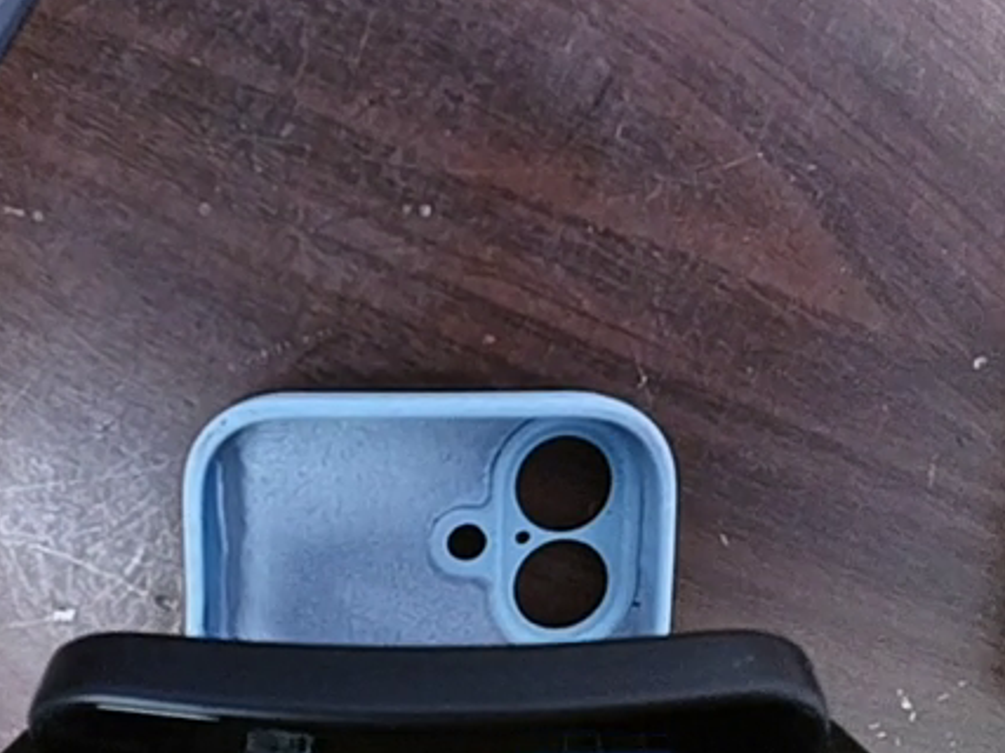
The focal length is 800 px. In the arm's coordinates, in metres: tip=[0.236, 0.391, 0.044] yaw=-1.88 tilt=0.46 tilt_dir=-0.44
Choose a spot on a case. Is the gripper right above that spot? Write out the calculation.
Case: pixel (325, 507)
Going straight down, the gripper lands at: (432, 706)
Gap right in the picture ~ -0.015 m
Gap up in the picture ~ 0.019 m
Picture right, in the arm's axes = (cos(yaw), sin(yaw)) = (cos(-1.88), sin(-1.88)) = (-0.304, -0.953)
Picture up, in the arm's axes = (-sin(yaw), cos(yaw)) = (0.953, -0.304)
Move = gap right * picture right + gap up * picture up = -0.015 * (-0.304, -0.953) + 0.019 * (0.953, -0.304) = (0.023, 0.009) m
Target = tip + move = (0.236, 0.391) + (0.023, 0.009) = (0.259, 0.400) m
Distance to move = sqrt(0.023**2 + 0.009**2) = 0.025 m
Lined up (within 0.02 m)? 0.025 >= 0.02, so no
